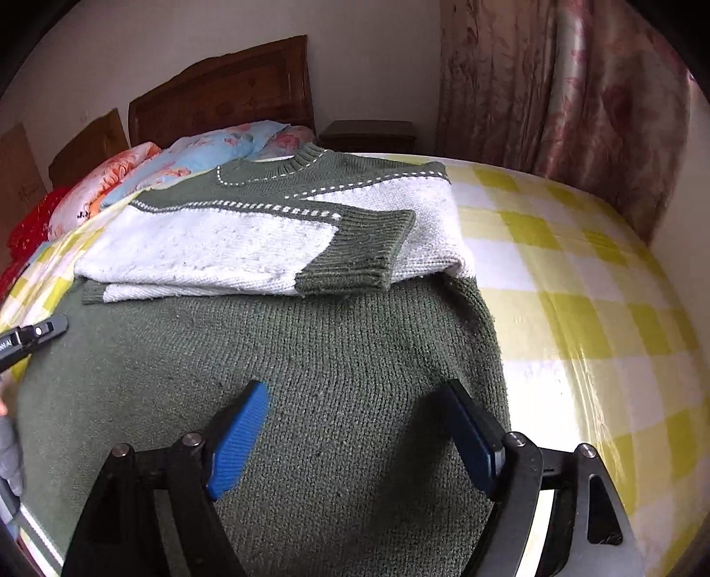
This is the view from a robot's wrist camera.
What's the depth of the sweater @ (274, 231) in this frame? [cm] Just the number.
18.7
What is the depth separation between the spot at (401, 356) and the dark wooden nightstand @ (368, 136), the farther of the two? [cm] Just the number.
101.1
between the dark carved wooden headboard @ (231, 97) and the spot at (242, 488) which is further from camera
dark carved wooden headboard @ (231, 97)
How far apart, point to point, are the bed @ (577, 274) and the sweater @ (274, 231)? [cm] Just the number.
26.0
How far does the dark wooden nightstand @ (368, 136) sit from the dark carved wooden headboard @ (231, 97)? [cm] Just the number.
90.8
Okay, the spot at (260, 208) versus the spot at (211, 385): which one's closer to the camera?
spot at (211, 385)
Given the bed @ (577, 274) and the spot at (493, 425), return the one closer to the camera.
spot at (493, 425)
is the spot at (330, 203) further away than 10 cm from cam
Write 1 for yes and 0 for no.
1
